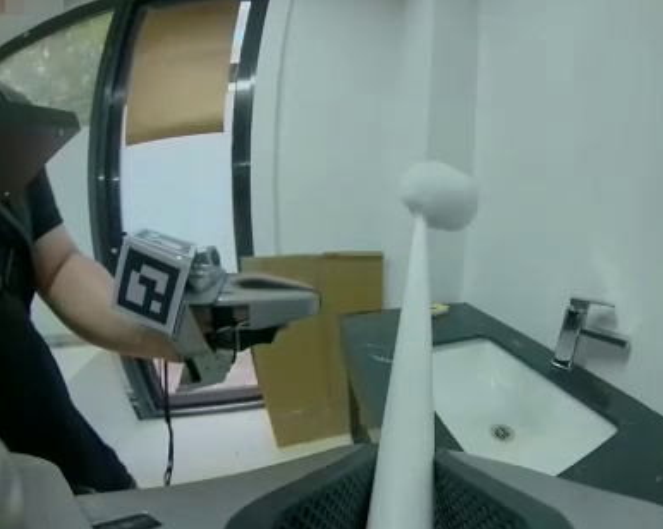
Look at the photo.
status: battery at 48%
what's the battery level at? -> the battery is at 48%.
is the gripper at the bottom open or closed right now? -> it's closed around a white stick.
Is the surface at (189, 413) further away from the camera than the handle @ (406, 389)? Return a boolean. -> True
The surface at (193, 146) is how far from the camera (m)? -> 1.51 m.
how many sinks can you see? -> just one sink
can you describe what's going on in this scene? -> it's a white-walled washroom with a dark countertop, a white basin and a chrome tap on the right. a person in dark clothes stands on the left with a device carrying a black and white marker cube on their arm, in front of a black-framed glass door. a white stick with a rounded end is held upright in the foreground, and there's some brown cardboard behind.
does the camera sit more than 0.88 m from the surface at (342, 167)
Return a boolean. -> True
